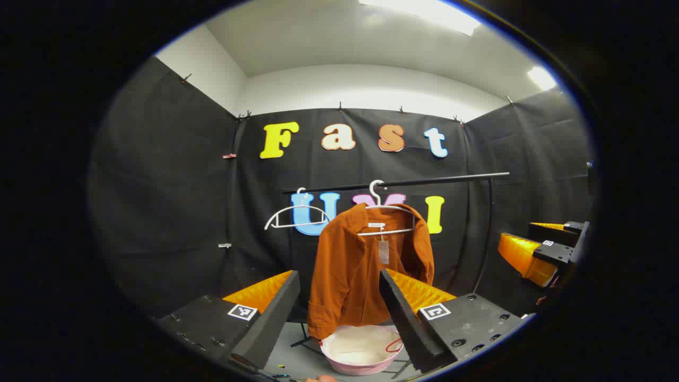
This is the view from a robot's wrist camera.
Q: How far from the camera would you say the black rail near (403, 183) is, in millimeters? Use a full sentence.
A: Along the camera's viewing axis, the black rail near (403, 183) is 502 millimeters out.
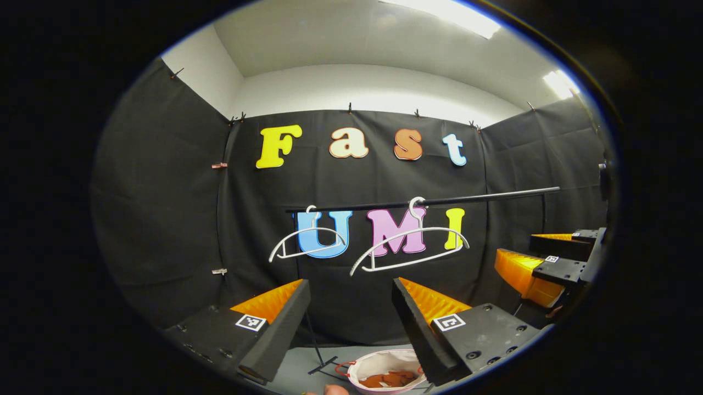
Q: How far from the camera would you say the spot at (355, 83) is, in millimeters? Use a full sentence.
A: Along the camera's viewing axis, the spot at (355, 83) is 1233 millimeters out.
